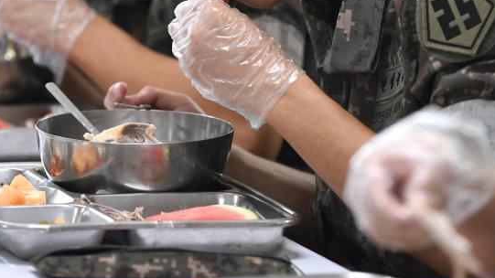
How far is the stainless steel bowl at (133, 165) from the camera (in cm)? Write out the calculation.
Endpoints: (39, 149), (230, 149)
True size ≈ 32.1 cm
Apparent size = 230 − 39 = 191 px
Focal length ≈ 2570 px
Distance from the camera = focal length × true size ÷ apparent size = 2570 × 32.1 ÷ 191 = 431.9 cm
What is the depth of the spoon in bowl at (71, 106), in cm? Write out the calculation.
Endpoints: (47, 83), (95, 135)
True size ≈ 13.4 cm
Apparent size = √((95 − 47)² + (135 − 83)²) = 71 px
Distance from the camera = focal length × true size ÷ apparent size = 2570 × 13.4 ÷ 71 = 485.0 cm
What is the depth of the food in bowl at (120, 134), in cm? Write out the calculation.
Endpoints: (85, 133), (154, 133)
True size ≈ 12.3 cm
Apparent size = 154 − 85 = 69 px
Distance from the camera = focal length × true size ÷ apparent size = 2570 × 12.3 ÷ 69 = 458.1 cm
